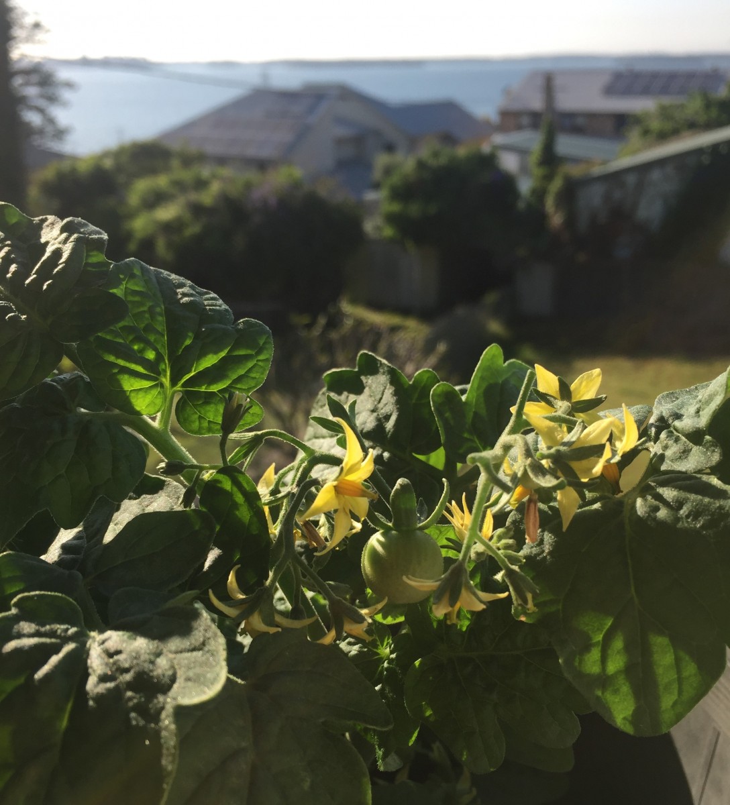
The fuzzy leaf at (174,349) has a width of 0.05 m.
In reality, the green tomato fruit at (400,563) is 0.02 m wide.
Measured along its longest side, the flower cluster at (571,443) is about 0.05 m.
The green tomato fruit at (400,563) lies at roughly 0.30 m from the camera.
